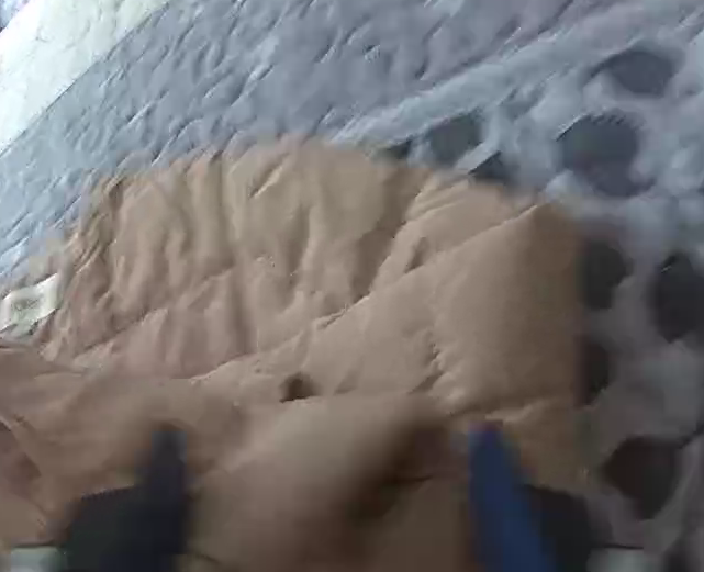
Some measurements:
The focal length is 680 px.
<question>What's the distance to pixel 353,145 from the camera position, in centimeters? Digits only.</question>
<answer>23.6</answer>
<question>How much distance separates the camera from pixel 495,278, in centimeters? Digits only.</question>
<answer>15.9</answer>
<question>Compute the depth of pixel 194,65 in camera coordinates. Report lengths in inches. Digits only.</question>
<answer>12.2</answer>
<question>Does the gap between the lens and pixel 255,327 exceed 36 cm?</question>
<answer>No</answer>
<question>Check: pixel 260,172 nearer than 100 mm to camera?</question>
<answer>No</answer>
